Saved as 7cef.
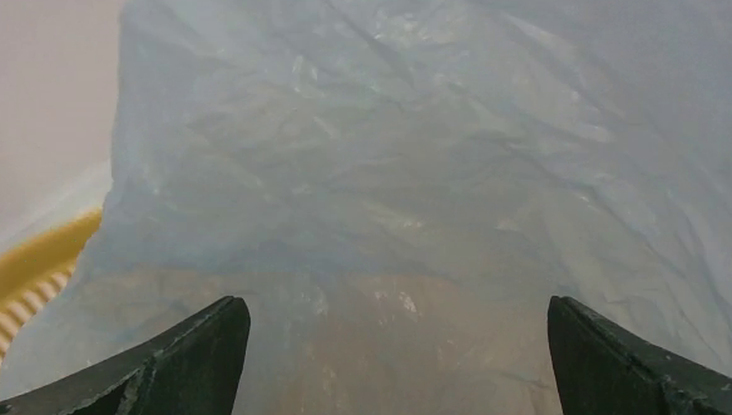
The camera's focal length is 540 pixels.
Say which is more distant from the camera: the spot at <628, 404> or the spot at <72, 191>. The spot at <72, 191>.
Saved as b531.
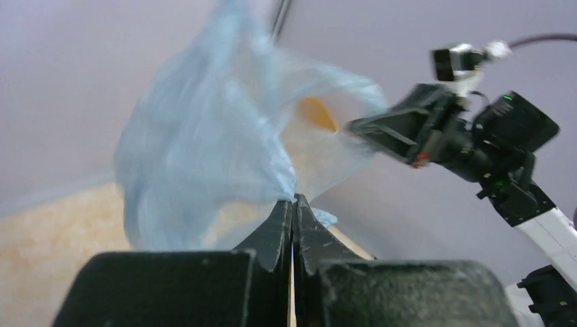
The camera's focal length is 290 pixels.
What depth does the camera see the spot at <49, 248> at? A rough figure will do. 0.57 m.
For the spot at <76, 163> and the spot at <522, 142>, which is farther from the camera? The spot at <76, 163>.
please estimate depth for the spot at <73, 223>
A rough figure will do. 0.62 m.
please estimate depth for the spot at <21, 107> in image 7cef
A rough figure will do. 0.48 m.
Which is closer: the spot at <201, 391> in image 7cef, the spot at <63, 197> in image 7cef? The spot at <201, 391> in image 7cef.
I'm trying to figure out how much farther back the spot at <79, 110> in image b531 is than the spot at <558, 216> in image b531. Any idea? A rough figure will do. 0.22 m.
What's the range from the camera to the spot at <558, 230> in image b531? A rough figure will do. 0.39 m.
